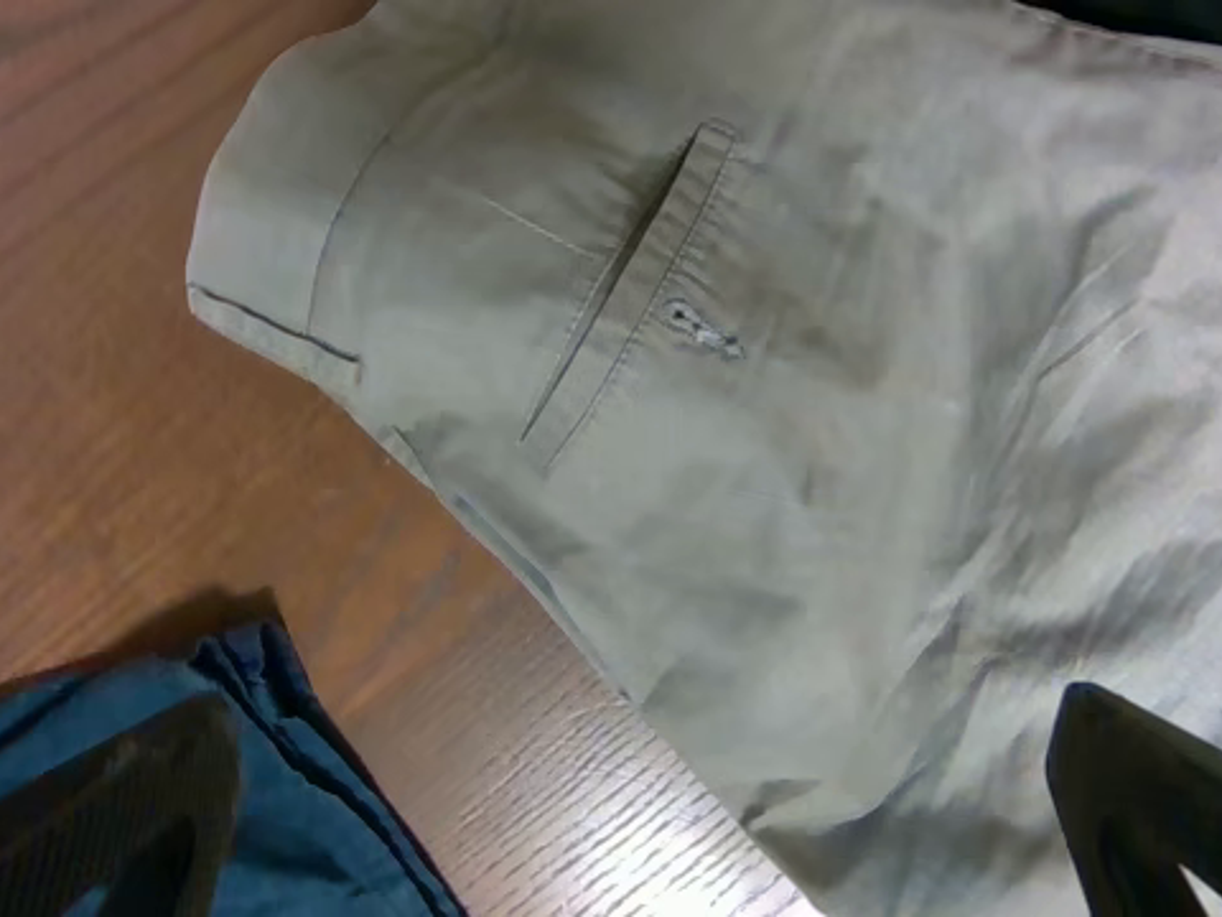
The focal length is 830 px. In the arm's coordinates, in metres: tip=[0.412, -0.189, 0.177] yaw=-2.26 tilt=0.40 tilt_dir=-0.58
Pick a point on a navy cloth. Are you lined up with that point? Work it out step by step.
Navy cloth: pixel (324, 852)
Spot straight below the gripper: (661, 558)
Gap right in the image ~ -0.120 m
Gap up in the image ~ -0.114 m
Image right, in the arm's axes = (cos(yaw), sin(yaw)) = (cos(-2.26), sin(-2.26)) = (-0.636, -0.772)
Image up, in the arm's axes = (-sin(yaw), cos(yaw)) = (0.772, -0.636)
Move = gap right * image right + gap up * image up = -0.120 * (-0.636, -0.772) + (-0.114) * (0.772, -0.636) = (-0.012, 0.165) m
New position = tip + move = (0.412, -0.189) + (-0.012, 0.165) = (0.400, -0.024) m
Length of the move = sqrt((-0.012)**2 + 0.165**2) = 0.165 m
Lined up (within 0.02 m)? 0.165 >= 0.02, so no
